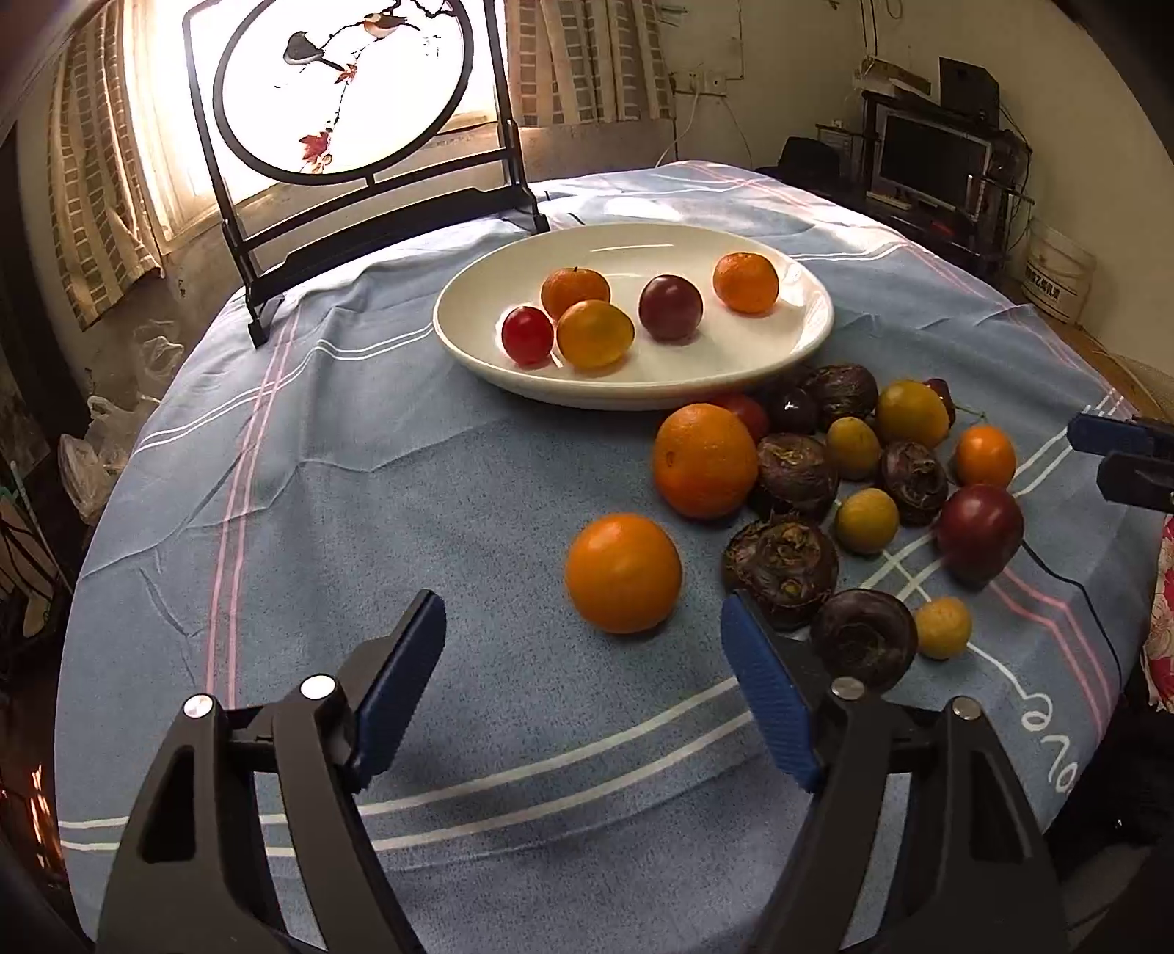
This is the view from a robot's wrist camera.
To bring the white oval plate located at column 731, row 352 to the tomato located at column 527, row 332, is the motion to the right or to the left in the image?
Left

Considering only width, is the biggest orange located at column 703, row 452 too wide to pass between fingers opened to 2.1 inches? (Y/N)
N

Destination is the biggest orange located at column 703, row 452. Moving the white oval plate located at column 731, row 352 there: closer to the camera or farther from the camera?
Closer

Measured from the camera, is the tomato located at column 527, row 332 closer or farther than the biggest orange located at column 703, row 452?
Farther

